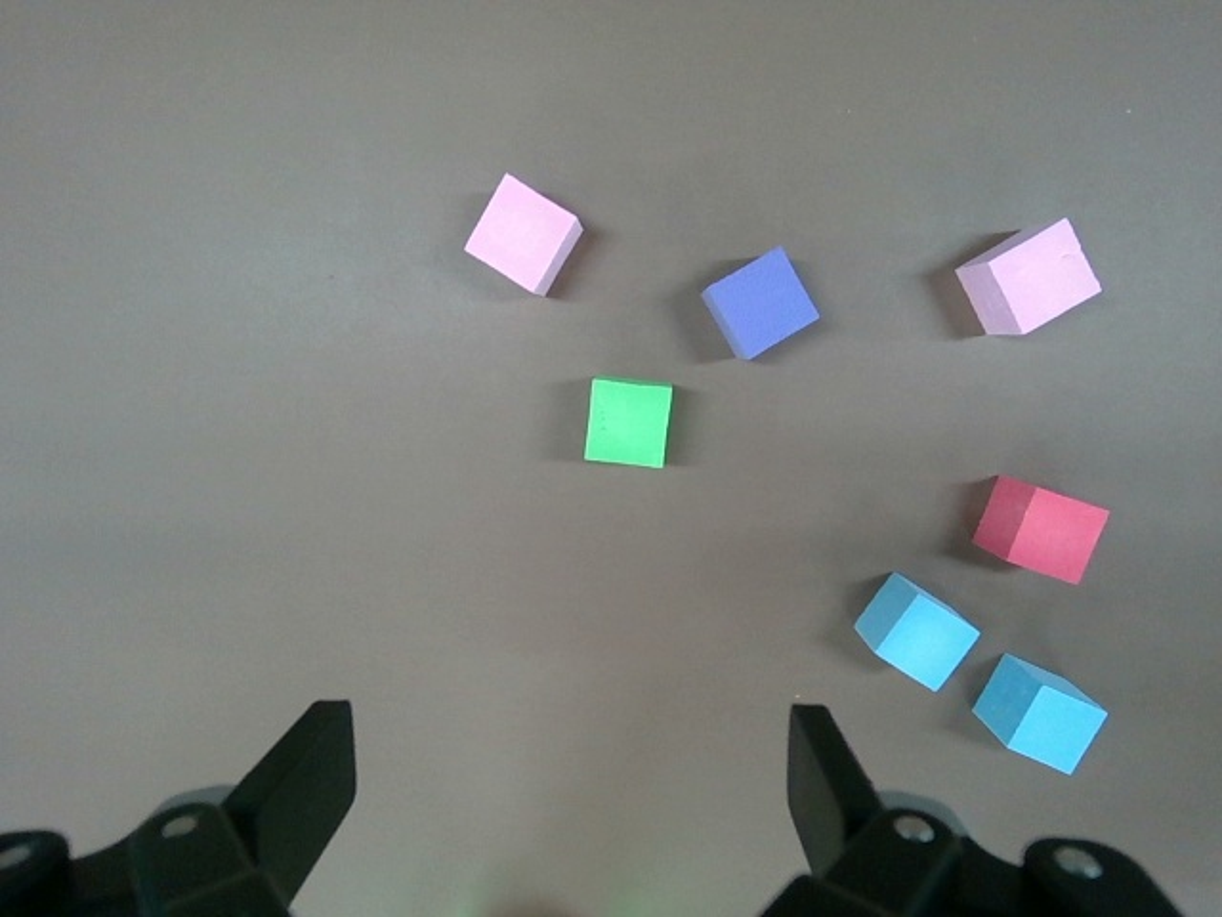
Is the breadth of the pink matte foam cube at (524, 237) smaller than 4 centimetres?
no

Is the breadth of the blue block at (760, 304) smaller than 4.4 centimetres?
no

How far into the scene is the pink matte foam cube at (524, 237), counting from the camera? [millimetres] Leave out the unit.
535

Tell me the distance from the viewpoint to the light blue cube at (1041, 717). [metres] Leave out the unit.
0.577

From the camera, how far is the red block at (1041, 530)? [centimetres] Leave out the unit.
56.1

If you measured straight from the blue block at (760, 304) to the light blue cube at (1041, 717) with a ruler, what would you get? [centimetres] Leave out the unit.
39.1

